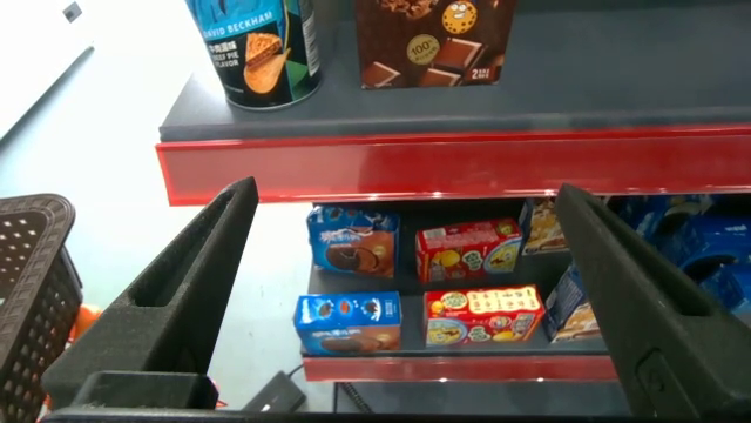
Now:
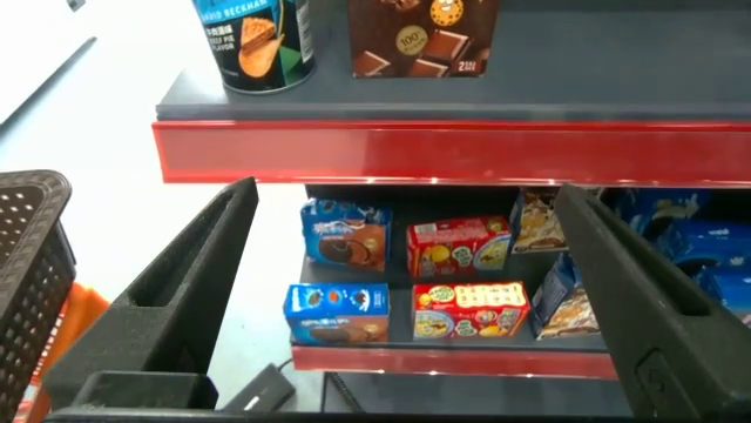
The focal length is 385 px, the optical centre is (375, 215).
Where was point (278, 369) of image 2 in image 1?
[288, 376]
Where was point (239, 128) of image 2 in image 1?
[245, 147]
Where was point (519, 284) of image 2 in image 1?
[532, 288]
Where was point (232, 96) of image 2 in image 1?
[238, 114]
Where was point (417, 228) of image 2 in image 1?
[425, 233]
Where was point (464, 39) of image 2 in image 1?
[477, 46]
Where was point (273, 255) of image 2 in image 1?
[279, 261]
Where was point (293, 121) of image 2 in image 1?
[303, 138]
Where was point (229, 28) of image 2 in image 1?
[233, 45]
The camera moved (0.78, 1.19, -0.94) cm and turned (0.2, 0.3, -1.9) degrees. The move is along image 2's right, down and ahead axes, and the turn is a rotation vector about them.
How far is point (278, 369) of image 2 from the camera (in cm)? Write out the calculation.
Same point in image 1: (288, 376)
Lens distortion: small
Corrected for the turn = (288, 376) rotated by (-0.2, -0.3, 1.9) degrees = (280, 375)
Parallax in y = 375 - 369 = 6 px, too small to triangulate
Depth by eye ~ 97.8 cm
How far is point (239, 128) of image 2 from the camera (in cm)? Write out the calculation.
Same point in image 1: (245, 147)
Lens distortion: small
Corrected for the turn = (245, 147) rotated by (-0.2, -0.3, 1.9) degrees = (245, 144)
Parallax in y = 144 - 128 = 16 px
Pixels from centre = 144 - 215 = -71 px
Depth = (focal length * move down - pixels from centre * move ahead) / parallax = (385 * 1.19 - (-71) * (-0.94)) / 16 = (458.15 - 66.74) / 16 = 391.41 / 16 = 24.5 cm
